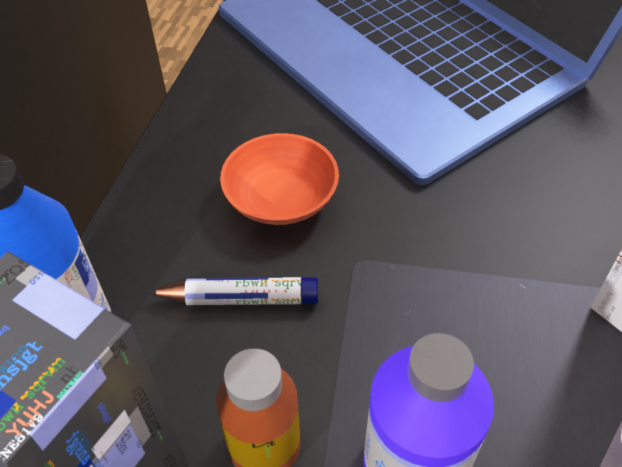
Which has the larger distance to the camera, the bowl at x=279, y=178 or the marker at x=242, y=291? Tell me briefly.
The bowl, I'd say.
How far is the bottle at x=428, y=407 from where the picture was taken? Tell me briefly.
13.5 inches, roughly.
the depth at the point at x=621, y=344? Tell me briefly.
Close to 19.2 inches.
The point at x=463, y=201 is less than 41 inches from camera, true?
yes
what is distance of the point at x=291, y=149 to the camera
Tell me briefly.
Looks like 23.2 inches.
How far does the point at x=492, y=243 lie from the point of view of this shot? Tell me briefly.
About 21.5 inches from the camera.
